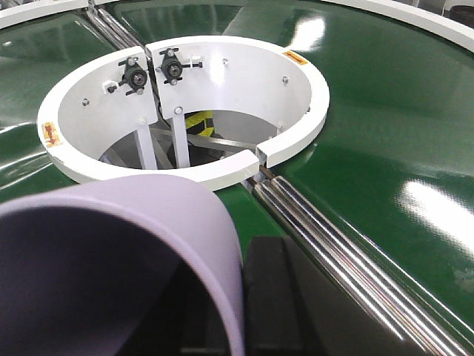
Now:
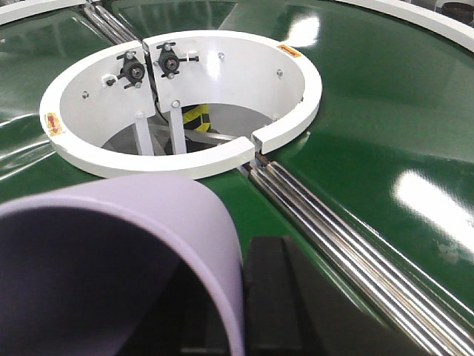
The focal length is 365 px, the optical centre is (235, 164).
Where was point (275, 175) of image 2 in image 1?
[281, 190]
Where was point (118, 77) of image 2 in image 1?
[120, 84]
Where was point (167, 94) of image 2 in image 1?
[170, 100]
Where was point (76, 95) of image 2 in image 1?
[76, 102]
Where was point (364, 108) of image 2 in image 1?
[374, 119]
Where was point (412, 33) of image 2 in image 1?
[422, 39]
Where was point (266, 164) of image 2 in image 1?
[271, 178]
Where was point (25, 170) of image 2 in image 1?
[20, 182]
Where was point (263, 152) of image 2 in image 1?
[268, 166]
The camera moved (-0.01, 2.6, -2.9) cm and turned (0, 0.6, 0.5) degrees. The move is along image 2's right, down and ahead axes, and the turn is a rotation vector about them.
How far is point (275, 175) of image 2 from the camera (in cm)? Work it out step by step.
In image 1: (281, 190)
Lens distortion: small
Corrected for the turn = (281, 190) rotated by (0, -0.6, -0.5) degrees = (277, 190)
Parallax in y = 190 - 175 = 15 px
Pixels from centre = 190 - 164 = 26 px
Depth = (focal length * move down - pixels from centre * move ahead) / parallax = (365 * 2.6 - 26 * (-2.9)) / 15 = (949 - (-75.4)) / 15 = 1024.4 / 15 = 68.3 cm
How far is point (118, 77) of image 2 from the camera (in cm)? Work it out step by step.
In image 1: (120, 84)
Lens distortion: small
Corrected for the turn = (120, 84) rotated by (0, -0.6, -0.5) degrees = (115, 85)
Parallax in y = 85 - 77 = 8 px, too small to triangulate
Depth by eye: about 99.7 cm
